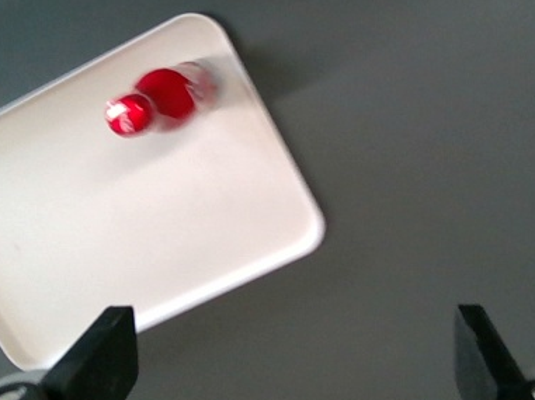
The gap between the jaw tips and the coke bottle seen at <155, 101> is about 27.5 centimeters.
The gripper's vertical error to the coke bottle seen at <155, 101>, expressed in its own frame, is 4.3 centimeters up.
